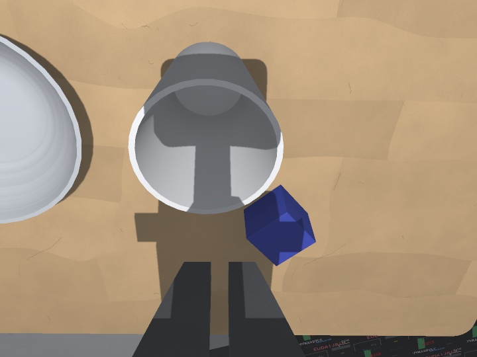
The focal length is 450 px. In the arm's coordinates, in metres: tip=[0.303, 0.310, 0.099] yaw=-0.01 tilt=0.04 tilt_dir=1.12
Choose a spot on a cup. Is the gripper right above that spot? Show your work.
Cup: pixel (206, 134)
Spot straight below the gripper: (215, 51)
Gap right in the picture ~ -0.007 m
Gap up in the picture ~ -0.048 m
Picture right, in the arm's axes = (cos(yaw), sin(yaw)) = (cos(-0.01), sin(-0.01)) = (1.000, -0.010)
Picture up, in the arm's axes = (-sin(yaw), cos(yaw)) = (0.010, 1.000)
Move = gap right * picture right + gap up * picture up = -0.007 * (1.000, -0.010) + (-0.048) * (0.010, 1.000) = (-0.007, -0.048) m
Goal = tip + move = (0.303, 0.310) + (-0.007, -0.048) = (0.296, 0.262) m
Distance to move = sqrt((-0.007)**2 + (-0.048)**2) = 0.049 m
Lined up (within 0.02 m)? 0.049 >= 0.02, so no
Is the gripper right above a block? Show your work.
Block: pixel (278, 226)
Spot straight below the gripper: (215, 51)
Gap right in the picture ~ 0.045 m
Gap up in the picture ~ -0.117 m
Picture right, in the arm's axes = (cos(yaw), sin(yaw)) = (cos(-0.01), sin(-0.01)) = (1.000, -0.010)
Picture up, in the arm's axes = (-sin(yaw), cos(yaw)) = (0.010, 1.000)
Move = gap right * picture right + gap up * picture up = 0.045 * (1.000, -0.010) + (-0.117) * (0.010, 1.000) = (0.044, -0.117) m
Goal = tip + move = (0.303, 0.310) + (0.044, -0.117) = (0.347, 0.193) m
Distance to move = sqrt(0.044**2 + (-0.117)**2) = 0.125 m
Lined up (within 0.02 m)? 0.125 >= 0.02, so no
